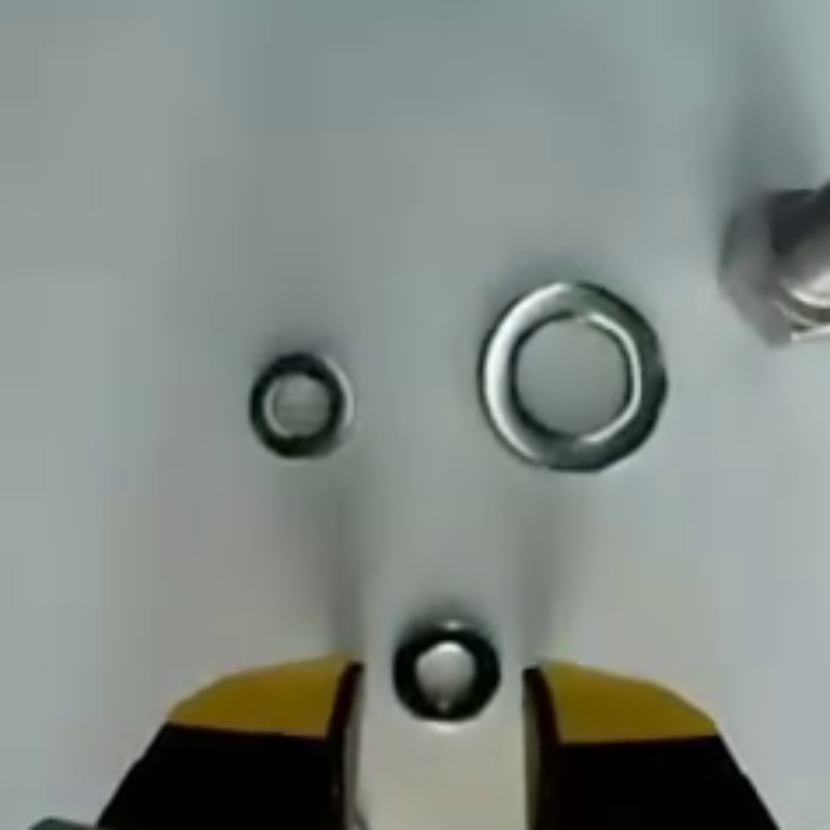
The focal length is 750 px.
Query: Would you mind estimating how wide the small washer seen at column 565, row 302 is in cm? No need to be exact.
Result: 3
Query: How far is the small washer seen at column 565, row 302 from where the picture was taken in cm? No need to be exact.
Result: 14
Query: Let me check the distance from the small washer seen at column 565, row 302 to the silver bolt seen at column 807, row 257. Answer in cm. No need to be exact.
Result: 5
Query: Compute the depth of the silver bolt in camera coordinates. Answer in cm. No need to be exact.
Result: 12
